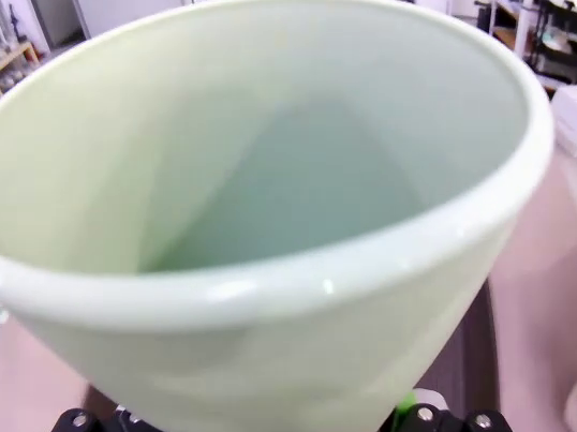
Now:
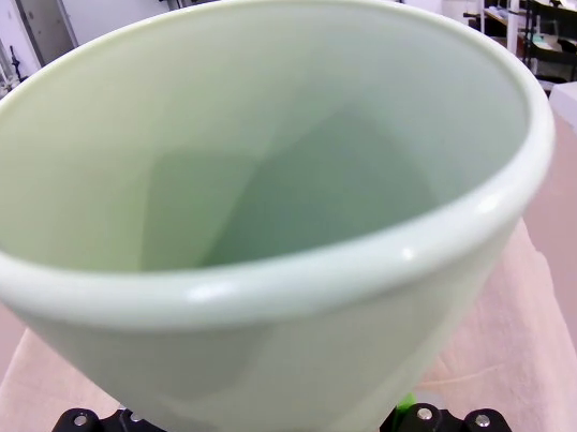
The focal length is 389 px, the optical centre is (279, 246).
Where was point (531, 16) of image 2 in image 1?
[543, 14]
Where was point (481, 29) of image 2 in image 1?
[490, 20]
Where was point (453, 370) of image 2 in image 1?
hidden
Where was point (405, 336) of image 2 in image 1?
on the gripper
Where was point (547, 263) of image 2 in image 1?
[531, 340]
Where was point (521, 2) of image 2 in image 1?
out of view
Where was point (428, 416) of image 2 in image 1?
on the gripper
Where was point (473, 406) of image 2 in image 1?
out of view
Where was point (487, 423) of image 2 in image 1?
on the gripper
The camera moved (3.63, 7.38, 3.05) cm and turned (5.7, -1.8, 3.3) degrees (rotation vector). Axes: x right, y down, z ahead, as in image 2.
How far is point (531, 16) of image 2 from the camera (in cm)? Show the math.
In image 1: (543, 14)
Lens distortion: too large to triangulate
Depth ≈ 167.1 cm
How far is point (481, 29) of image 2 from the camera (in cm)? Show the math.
In image 1: (490, 20)
Lens distortion: too large to triangulate
Depth ≈ 227.8 cm
